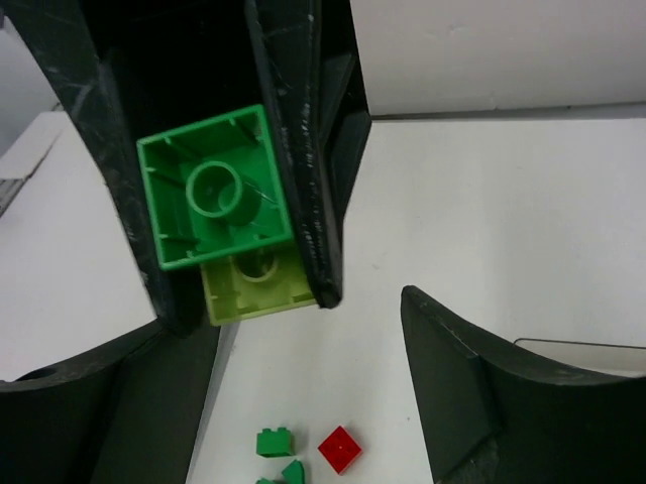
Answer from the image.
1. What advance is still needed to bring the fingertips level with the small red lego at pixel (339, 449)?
0.6in
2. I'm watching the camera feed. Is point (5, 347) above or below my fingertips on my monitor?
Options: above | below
below
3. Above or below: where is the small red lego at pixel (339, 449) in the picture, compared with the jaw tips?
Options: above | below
below
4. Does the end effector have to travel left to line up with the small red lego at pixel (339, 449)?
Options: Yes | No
No
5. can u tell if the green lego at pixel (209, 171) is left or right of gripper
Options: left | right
left
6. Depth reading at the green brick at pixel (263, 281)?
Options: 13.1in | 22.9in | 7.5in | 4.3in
4.3in
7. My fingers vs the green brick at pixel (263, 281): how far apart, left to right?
0.5in left
